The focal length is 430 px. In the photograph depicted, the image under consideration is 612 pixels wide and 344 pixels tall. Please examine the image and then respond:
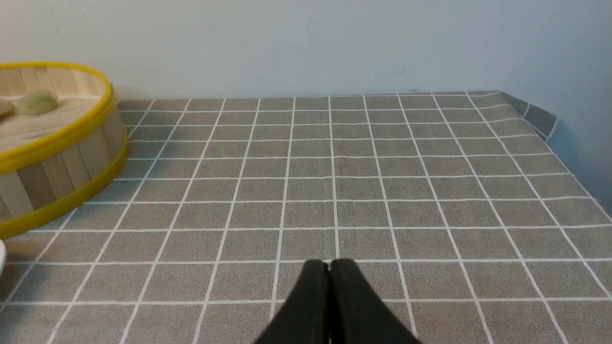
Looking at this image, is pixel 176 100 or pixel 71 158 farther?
pixel 176 100

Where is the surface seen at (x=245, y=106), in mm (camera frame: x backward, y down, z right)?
(-572, -97, -91)

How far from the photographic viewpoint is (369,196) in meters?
0.40

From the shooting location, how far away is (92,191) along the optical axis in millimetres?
405

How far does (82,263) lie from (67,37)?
1.131 ft

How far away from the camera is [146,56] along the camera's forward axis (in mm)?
562

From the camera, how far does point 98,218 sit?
388mm

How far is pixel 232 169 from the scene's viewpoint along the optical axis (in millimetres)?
444

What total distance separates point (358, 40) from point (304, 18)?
7.3 centimetres

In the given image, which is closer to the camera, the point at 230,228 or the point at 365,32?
the point at 230,228

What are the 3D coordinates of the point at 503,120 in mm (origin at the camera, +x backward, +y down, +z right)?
(-508, -70, 219)

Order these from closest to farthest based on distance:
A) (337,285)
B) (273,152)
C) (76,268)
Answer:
(337,285) < (76,268) < (273,152)

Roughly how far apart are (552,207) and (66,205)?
420mm

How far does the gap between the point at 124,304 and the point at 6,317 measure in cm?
8.0

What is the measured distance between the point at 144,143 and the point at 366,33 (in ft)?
0.98

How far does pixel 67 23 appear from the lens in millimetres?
536

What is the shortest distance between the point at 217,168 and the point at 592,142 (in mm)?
538

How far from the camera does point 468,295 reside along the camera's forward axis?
0.30m

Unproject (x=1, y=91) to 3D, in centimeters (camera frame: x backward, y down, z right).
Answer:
(-50.3, -10.3, -36.4)

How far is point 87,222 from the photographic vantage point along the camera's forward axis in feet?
1.25

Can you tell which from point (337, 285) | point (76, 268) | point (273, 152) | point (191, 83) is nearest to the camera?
point (337, 285)

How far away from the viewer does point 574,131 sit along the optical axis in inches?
24.56
